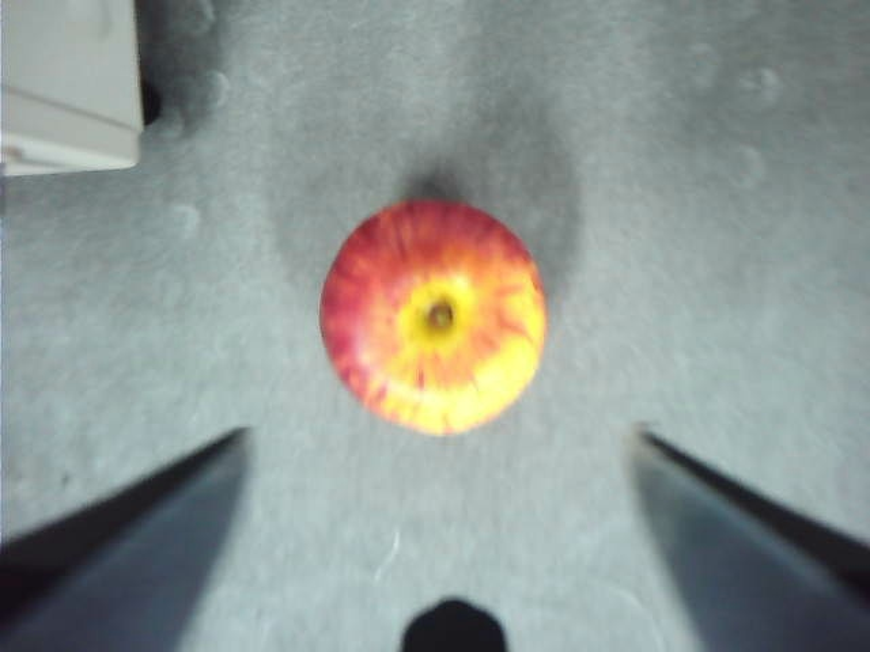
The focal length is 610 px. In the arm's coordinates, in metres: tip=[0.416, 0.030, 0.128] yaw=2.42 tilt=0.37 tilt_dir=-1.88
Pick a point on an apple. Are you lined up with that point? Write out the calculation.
Apple: pixel (432, 314)
Where the gripper would land: (469, 405)
Offset right in the image ≈ -0.012 m
Offset up in the image ≈ 0.027 m
Image right, in the arm's axes = (cos(yaw), sin(yaw)) = (cos(2.42), sin(2.42)) = (-0.751, 0.661)
Image up, in the arm's axes = (-sin(yaw), cos(yaw)) = (-0.661, -0.751)
Move = offset right * image right + offset up * image up = -0.012 * (-0.751, 0.661) + 0.027 * (-0.661, -0.751) = (-0.009, -0.028) m
Goal = tip + move = (0.416, 0.030) + (-0.009, -0.028) = (0.407, 0.002) m
Distance to move = sqrt((-0.009)^2 + (-0.028)^2) = 0.029 m
Lined up (within 0.02 m)? 0.029 >= 0.02, so no
